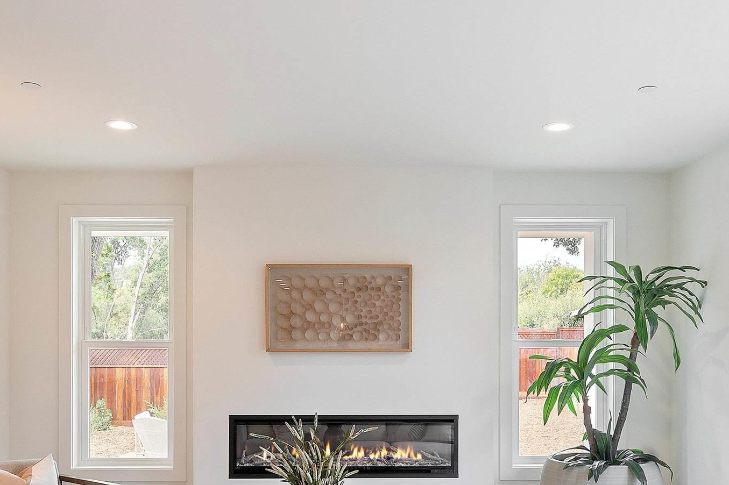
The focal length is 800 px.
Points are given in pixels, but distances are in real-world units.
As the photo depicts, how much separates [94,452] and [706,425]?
3874mm

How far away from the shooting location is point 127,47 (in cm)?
320

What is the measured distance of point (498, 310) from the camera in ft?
17.0

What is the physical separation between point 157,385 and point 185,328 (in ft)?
1.43

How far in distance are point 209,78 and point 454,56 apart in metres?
1.05

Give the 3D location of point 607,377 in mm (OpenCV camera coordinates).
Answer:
(1613, 904, 5151)

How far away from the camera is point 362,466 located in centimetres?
486

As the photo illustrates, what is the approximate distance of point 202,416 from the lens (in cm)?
490

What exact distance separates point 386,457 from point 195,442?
1199mm

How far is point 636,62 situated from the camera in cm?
333

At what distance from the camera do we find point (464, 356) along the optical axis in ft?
16.4

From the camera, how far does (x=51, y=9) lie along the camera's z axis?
9.41 ft

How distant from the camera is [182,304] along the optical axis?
5.24 metres

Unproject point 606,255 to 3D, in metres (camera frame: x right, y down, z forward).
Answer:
(1.61, 0.10, 5.29)

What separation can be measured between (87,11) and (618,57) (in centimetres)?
200

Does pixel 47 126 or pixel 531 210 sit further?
pixel 531 210

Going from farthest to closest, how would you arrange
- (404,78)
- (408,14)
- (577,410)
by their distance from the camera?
(577,410), (404,78), (408,14)

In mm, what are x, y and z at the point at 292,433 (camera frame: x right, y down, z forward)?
(-441, 1183, 4798)

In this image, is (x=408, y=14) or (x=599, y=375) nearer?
(x=408, y=14)

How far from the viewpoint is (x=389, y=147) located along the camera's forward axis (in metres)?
4.65

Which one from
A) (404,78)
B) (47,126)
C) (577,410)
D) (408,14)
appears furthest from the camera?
(577,410)

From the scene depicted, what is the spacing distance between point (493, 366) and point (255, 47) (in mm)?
2695

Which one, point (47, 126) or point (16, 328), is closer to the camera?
point (47, 126)
